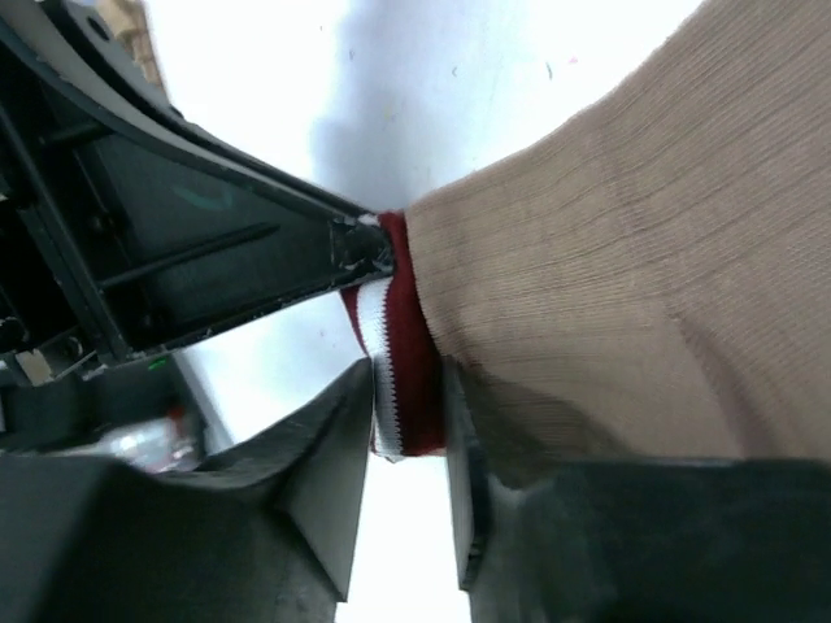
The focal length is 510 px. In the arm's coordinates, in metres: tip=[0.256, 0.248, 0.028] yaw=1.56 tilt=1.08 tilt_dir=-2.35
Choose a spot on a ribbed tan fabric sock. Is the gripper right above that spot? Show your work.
Ribbed tan fabric sock: pixel (627, 278)
Where the gripper would land: (407, 372)
Error right in the picture ≈ 0.056 m
Error up in the picture ≈ 0.033 m
Picture right, in the arm's axes = (cos(yaw), sin(yaw)) = (cos(1.56), sin(1.56)) = (0.011, 1.000)
Picture up, in the arm's axes = (-sin(yaw), cos(yaw)) = (-1.000, 0.011)
Move = error right × picture right + error up × picture up = 0.056 × (0.011, 1.000) + 0.033 × (-1.000, 0.011) = (-0.032, 0.056) m
Goal = tip + move = (0.256, 0.248) + (-0.032, 0.056) = (0.224, 0.304) m
Distance to move = √((-0.032)² + 0.056²) = 0.064 m
Lined up (within 0.02 m)? 0.064 ≥ 0.02, so no
